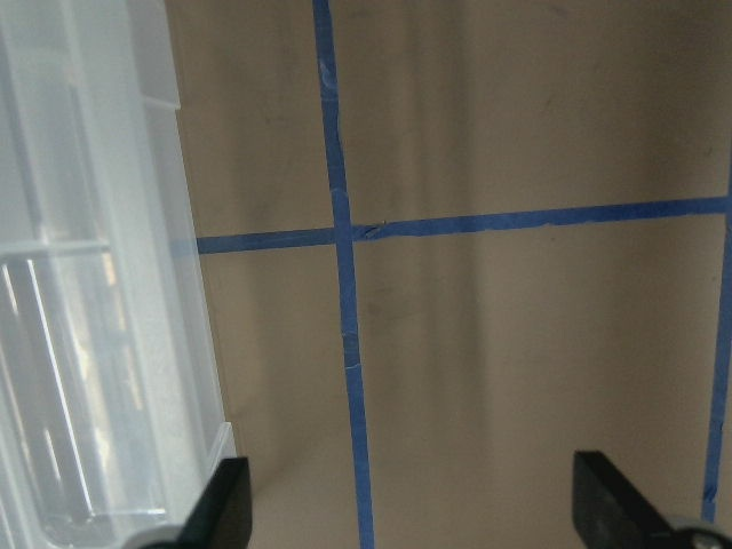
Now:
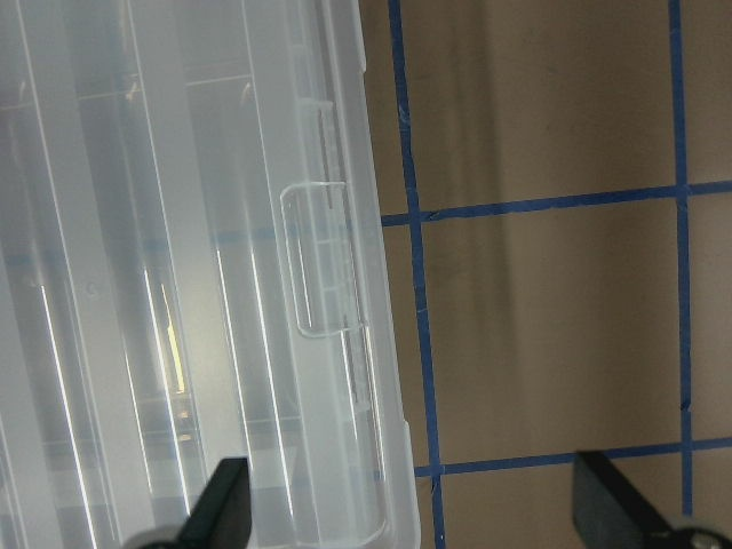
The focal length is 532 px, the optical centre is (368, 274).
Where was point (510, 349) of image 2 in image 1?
[478, 421]
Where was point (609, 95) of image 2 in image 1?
[642, 56]
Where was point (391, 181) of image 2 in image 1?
[308, 178]
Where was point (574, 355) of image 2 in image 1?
[566, 429]
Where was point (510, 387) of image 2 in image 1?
[476, 471]
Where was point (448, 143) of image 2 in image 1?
[396, 122]
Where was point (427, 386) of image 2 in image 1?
[359, 469]
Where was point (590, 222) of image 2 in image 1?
[601, 246]
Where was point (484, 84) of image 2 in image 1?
[453, 30]
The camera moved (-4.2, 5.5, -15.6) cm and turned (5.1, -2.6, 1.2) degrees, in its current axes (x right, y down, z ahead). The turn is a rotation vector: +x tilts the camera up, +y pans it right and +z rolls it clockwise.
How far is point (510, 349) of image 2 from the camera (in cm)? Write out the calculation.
Match in image 1: (478, 421)
Lens distortion: small
With the camera's turn undone = (478, 421) rotated by (-5.1, 2.6, -1.2) degrees = (511, 473)
Shift in y = 473 - 349 = 124 px
Pixels from centre = 473 - 274 = 199 px
Depth = (focal length · move down - pixels from centre · move ahead) / shift = (532 · 5.5 - 199 · (-15.6)) / 124 = (2926 - (-3104.4)) / 124 = 6030.4 / 124 = 48.6 cm
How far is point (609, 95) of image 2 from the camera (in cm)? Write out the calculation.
Match in image 1: (642, 56)
Lens distortion: small
With the camera's turn undone = (642, 56) rotated by (-5.1, 2.6, -1.2) degrees = (660, 99)
Shift in x = 660 - 609 = 51 px
Pixels from centre = 660 - 368 = 292 px
Depth = (focal length · move right - pixels from centre · move ahead) / shift = (532 · (-4.2) - 292 · (-15.6)) / 51 = (-2234.4 - (-4555.2)) / 51 = 2320.8 / 51 = 45.5 cm
